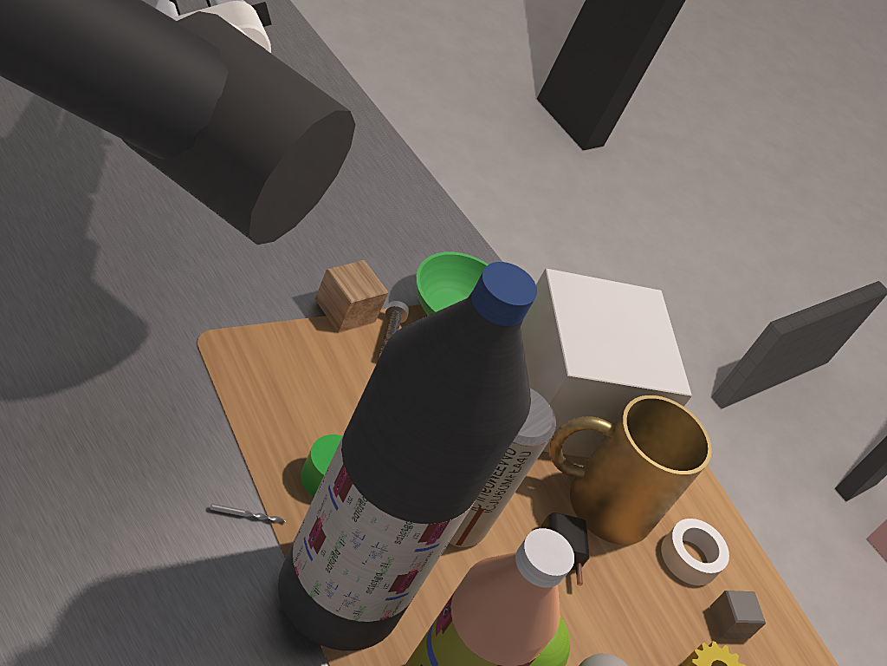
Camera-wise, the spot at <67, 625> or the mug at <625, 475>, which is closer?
The spot at <67, 625>.

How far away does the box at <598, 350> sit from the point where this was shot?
0.934 metres.

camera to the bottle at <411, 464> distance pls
0.654 metres.

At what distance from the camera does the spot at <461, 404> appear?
0.629 metres.

